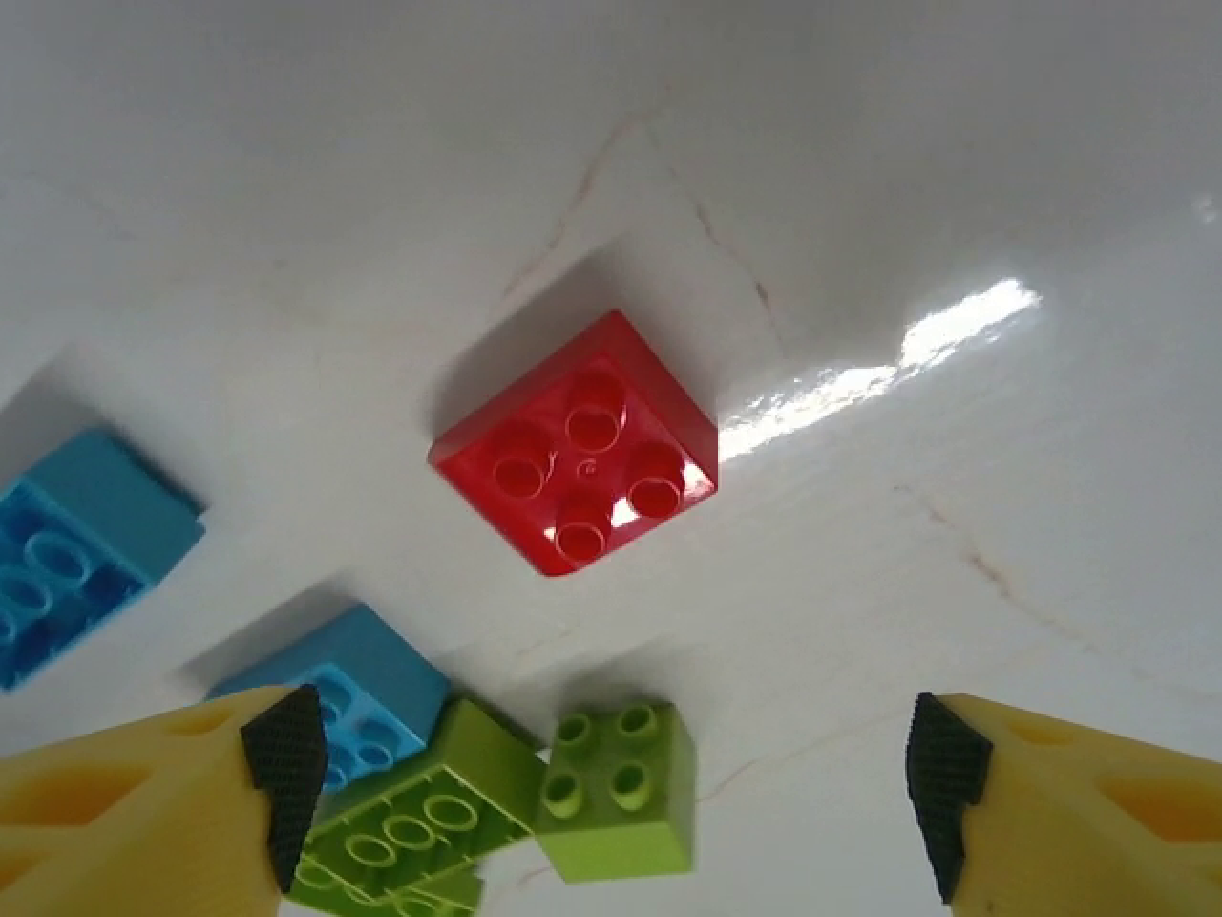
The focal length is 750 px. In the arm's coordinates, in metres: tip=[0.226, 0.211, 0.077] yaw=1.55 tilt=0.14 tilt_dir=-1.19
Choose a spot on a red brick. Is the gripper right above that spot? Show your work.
Red brick: pixel (575, 444)
Where the gripper would land: (648, 533)
Error right in the image ≈ -0.011 m
Error up in the image ≈ 0.018 m
Image right, in the arm's axes = (cos(yaw), sin(yaw)) = (cos(1.55), sin(1.55)) = (0.021, 1.000)
Image up, in the arm's axes = (-sin(yaw), cos(yaw)) = (-1.000, 0.021)
Move = error right * image right + error up * image up = -0.011 * (0.021, 1.000) + 0.018 * (-1.000, 0.021) = (-0.018, -0.011) m
Goal = tip + move = (0.226, 0.211) + (-0.018, -0.011) = (0.208, 0.200) m
Length of the move = sqrt((-0.018)^2 + (-0.011)^2) = 0.021 m
Lined up (within 0.02 m)? 0.021 >= 0.02, so no
